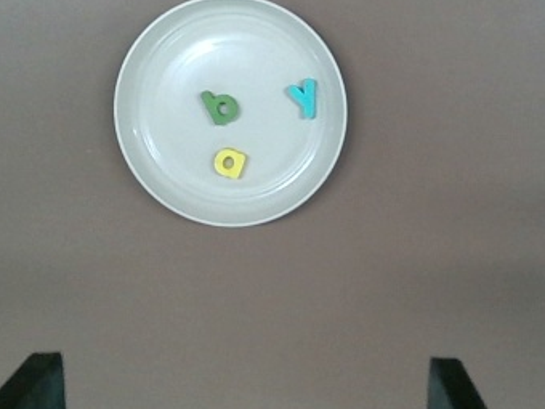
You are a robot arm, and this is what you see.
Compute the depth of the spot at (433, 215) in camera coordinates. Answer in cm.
56.0 cm.
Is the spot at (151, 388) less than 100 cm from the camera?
Yes.
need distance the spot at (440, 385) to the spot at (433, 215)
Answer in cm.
43.8 cm.
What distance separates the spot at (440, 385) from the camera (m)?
0.137 m.
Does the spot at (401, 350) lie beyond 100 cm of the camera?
No.
